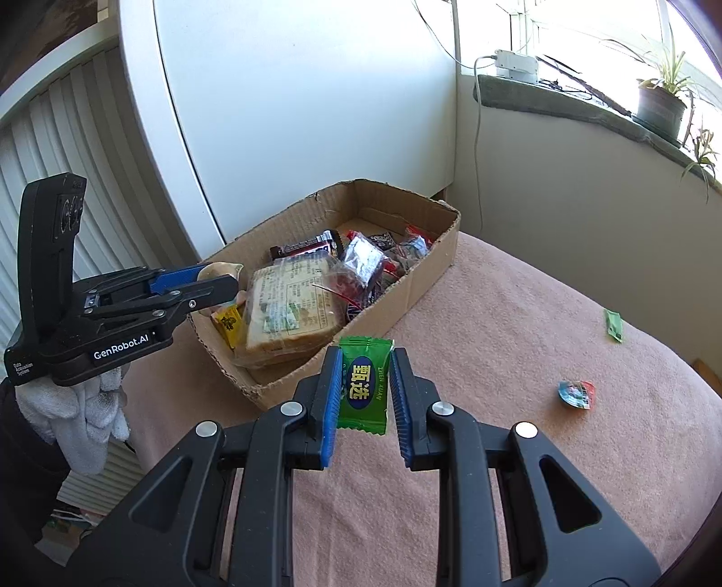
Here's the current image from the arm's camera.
distance camera to point column 422, row 451 (mm)	66
point column 289, row 356 distance from point column 206, row 80 (mm)	307
depth at point column 376, row 438 (mm)	181
est. distance point column 519, row 411 to point column 422, row 451 (mm)	166
